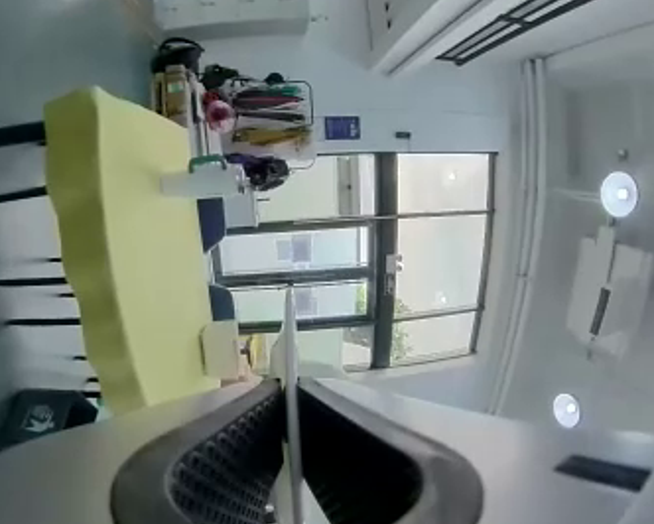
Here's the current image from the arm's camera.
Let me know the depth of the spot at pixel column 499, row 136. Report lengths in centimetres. 405.0 centimetres.
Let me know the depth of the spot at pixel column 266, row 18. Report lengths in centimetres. 266.4 centimetres.
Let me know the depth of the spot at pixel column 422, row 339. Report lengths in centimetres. 513.8 centimetres.
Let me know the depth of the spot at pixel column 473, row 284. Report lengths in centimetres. 500.4 centimetres.
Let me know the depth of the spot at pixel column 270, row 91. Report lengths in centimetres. 292.2 centimetres.
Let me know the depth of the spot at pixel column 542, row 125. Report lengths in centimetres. 356.5 centimetres.
